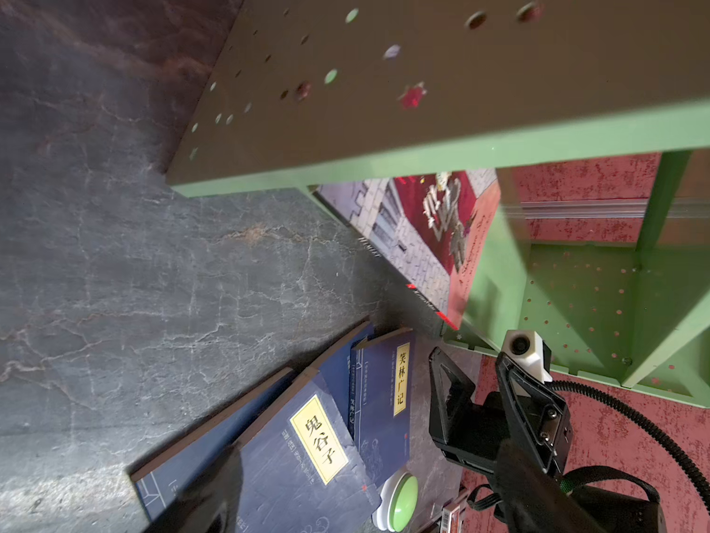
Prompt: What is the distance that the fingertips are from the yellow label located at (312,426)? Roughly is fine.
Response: Around 22 centimetres

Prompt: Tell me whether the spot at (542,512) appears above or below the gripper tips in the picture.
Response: Below

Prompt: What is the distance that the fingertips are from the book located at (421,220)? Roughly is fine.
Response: Around 15 centimetres

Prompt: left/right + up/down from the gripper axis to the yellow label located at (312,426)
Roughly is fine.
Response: Left by 5 centimetres; down by 16 centimetres

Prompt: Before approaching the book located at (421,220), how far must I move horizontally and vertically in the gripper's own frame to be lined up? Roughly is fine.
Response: Right by 3 centimetres; up by 3 centimetres

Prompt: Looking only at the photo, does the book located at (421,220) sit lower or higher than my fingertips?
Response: Higher

